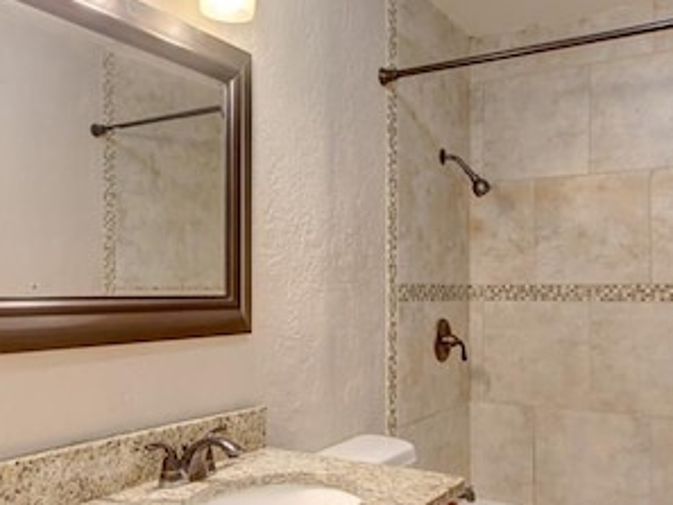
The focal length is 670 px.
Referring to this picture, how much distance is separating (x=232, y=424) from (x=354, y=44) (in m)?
1.28

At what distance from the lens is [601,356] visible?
269cm

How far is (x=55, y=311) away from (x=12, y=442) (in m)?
0.24

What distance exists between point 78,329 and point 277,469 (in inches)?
21.9

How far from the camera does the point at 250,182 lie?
1.73m

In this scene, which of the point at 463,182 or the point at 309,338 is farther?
the point at 463,182

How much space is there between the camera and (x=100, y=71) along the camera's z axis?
4.53ft

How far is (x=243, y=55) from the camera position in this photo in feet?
5.57

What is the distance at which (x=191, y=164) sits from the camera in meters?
1.58

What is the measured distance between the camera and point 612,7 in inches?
108

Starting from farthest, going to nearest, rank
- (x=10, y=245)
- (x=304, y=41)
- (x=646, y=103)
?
(x=646, y=103) > (x=304, y=41) > (x=10, y=245)

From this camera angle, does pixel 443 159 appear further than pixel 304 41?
Yes

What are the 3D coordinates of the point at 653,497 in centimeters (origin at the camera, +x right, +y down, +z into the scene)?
(124, 96, 258)

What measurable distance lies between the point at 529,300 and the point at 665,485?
88cm

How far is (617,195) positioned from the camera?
2.68 metres

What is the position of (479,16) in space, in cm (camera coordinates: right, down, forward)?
(61, -100, 284)

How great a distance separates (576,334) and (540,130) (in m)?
0.88

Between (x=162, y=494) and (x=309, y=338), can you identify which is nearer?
(x=162, y=494)

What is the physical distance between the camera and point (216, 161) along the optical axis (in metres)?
1.64

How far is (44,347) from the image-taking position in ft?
3.99

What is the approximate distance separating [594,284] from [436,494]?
167 cm

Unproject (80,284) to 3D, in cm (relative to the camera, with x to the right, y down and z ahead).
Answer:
(-50, 6, 131)

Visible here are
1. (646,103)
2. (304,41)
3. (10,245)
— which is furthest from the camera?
(646,103)
